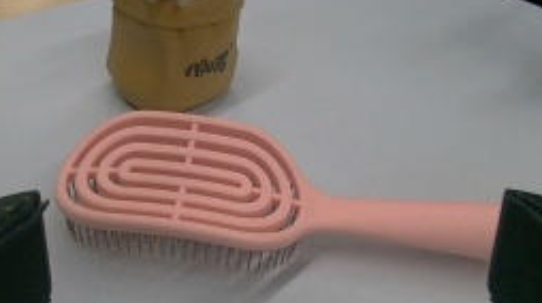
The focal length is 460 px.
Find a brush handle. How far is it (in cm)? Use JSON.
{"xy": [451, 227], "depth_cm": 21.7}
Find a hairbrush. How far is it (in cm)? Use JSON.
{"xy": [184, 186], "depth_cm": 20.6}
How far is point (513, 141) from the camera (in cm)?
31.6
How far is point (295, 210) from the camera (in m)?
0.218
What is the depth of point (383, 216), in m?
0.220
